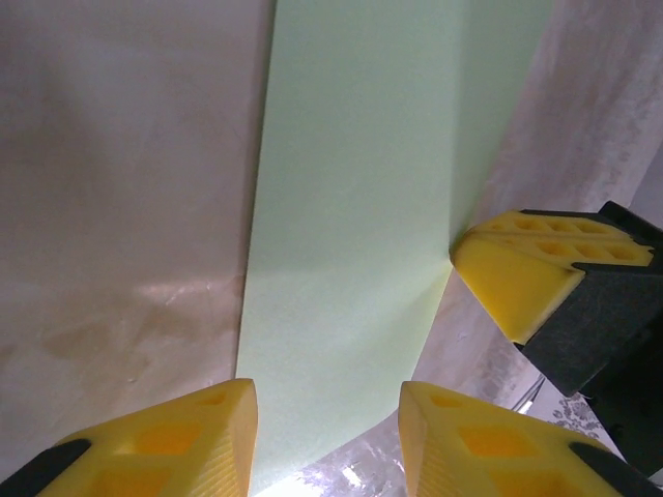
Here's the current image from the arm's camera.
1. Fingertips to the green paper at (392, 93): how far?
Estimated at 7.7cm.
